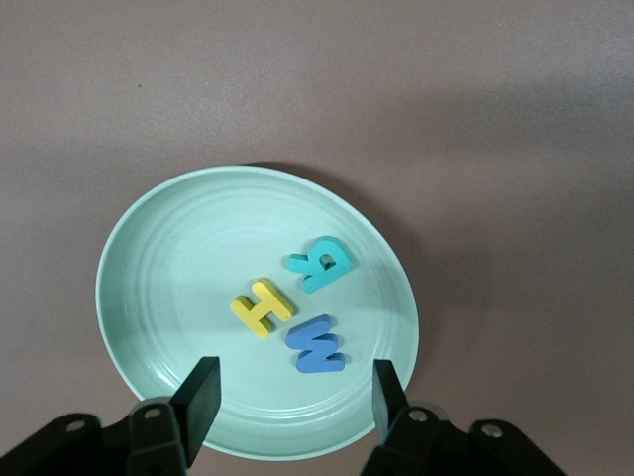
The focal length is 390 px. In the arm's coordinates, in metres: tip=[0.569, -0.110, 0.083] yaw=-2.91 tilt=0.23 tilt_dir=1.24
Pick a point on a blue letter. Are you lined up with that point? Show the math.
Blue letter: at (319, 346)
Spot straight below the gripper: (320, 302)
Offset right in the image ≈ 0.000 m
Offset up in the image ≈ -0.028 m
Image right, in the arm's axes = (cos(yaw), sin(yaw)) = (cos(-2.91), sin(-2.91)) = (-0.973, -0.230)
Image up, in the arm's axes = (-sin(yaw), cos(yaw)) = (0.230, -0.973)
Move = offset right * image right + offset up * image up = 0.000 * (-0.973, -0.230) + (-0.028) * (0.230, -0.973) = (-0.006, 0.027) m
Goal = tip + move = (0.569, -0.110) + (-0.006, 0.027) = (0.563, -0.083) m
Length of the move = sqrt((-0.006)^2 + 0.027^2) = 0.028 m
Lined up (within 0.02 m)? 0.028 >= 0.02, so no
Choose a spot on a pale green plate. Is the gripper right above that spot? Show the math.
Pale green plate: at (158, 297)
Spot straight below the gripper: (320, 302)
Offset right in the image ≈ -0.109 m
Offset up in the image ≈ -0.001 m
Image right, in the arm's axes = (cos(yaw), sin(yaw)) = (cos(-2.91), sin(-2.91)) = (-0.973, -0.230)
Image up, in the arm's axes = (-sin(yaw), cos(yaw)) = (0.230, -0.973)
Move = offset right * image right + offset up * image up = -0.109 * (-0.973, -0.230) + (-0.001) * (0.230, -0.973) = (0.106, 0.026) m
Goal = tip + move = (0.569, -0.110) + (0.106, 0.026) = (0.675, -0.084) m
Length of the move = sqrt(0.106^2 + 0.026^2) = 0.109 m
Lined up (within 0.02 m)? 0.109 >= 0.02, so no
